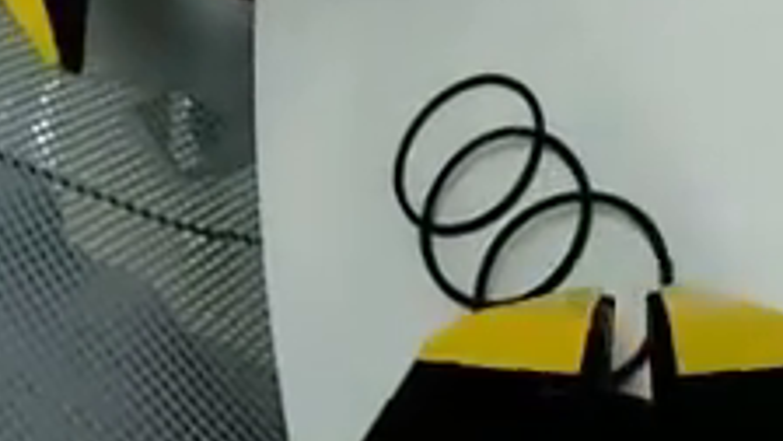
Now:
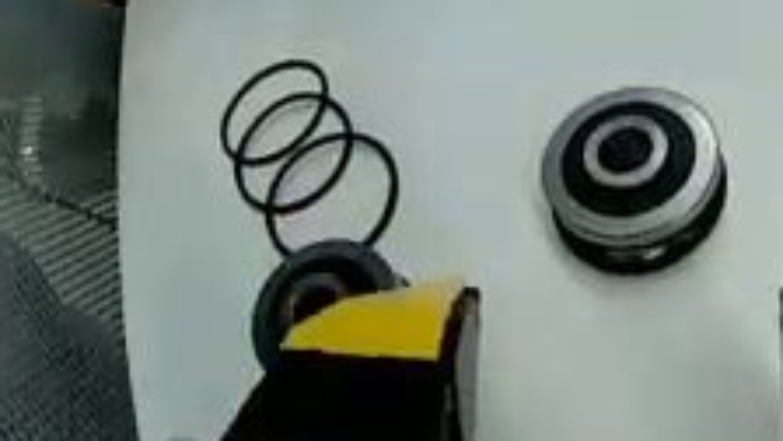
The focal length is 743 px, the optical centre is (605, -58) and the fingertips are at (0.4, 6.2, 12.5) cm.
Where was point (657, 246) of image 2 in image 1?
out of view
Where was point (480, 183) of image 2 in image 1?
out of view
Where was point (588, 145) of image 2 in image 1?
out of view
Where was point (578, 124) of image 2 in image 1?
out of view
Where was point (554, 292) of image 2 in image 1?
out of view
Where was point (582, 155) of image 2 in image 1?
out of view
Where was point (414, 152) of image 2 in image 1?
[687, 221]
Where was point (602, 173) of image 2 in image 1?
out of view
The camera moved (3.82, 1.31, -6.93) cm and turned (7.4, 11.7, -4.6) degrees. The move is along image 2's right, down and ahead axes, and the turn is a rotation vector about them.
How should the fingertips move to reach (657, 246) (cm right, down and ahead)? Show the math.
Match in image 1: out of view, so can't triangulate
Depth by eye ~ 15.1 cm
Right of the camera ~ 1.1 cm
Down from the camera ~ 6.6 cm
From the fingertips = (right, down, depth) - fingertips = (1.1, 6.6, 15.1) - (0.4, 6.2, 12.5) = (0.7, 0.4, 2.6) cm
Would closing now pinch that exact spot? no
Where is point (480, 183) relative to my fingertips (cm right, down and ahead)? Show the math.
Match in image 1: out of view, so can't triangulate
Depth by eye ~ 18.8 cm
Right of the camera ~ -3.3 cm
Down from the camera ~ 6.4 cm
From the fingertips = (right, down, depth) - fingertips = (-3.3, 6.4, 18.8) - (0.4, 6.2, 12.5) = (-3.7, 0.2, 6.3) cm
Would closing now pinch that exact spot? no
